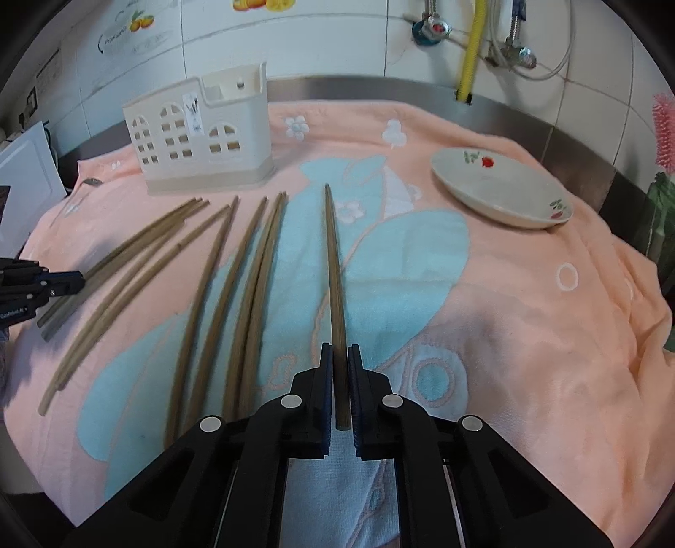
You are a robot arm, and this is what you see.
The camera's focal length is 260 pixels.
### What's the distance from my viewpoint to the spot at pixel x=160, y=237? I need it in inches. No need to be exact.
Approx. 8 inches

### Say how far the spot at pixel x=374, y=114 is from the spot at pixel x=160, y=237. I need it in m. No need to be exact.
Approx. 0.32 meters

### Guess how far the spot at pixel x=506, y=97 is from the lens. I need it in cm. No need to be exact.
Approx. 27 centimeters

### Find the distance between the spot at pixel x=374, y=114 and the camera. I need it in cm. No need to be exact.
Approx. 31 centimeters

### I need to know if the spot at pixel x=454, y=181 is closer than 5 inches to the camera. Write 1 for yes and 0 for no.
0

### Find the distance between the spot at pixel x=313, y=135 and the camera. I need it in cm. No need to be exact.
Approx. 34 centimeters

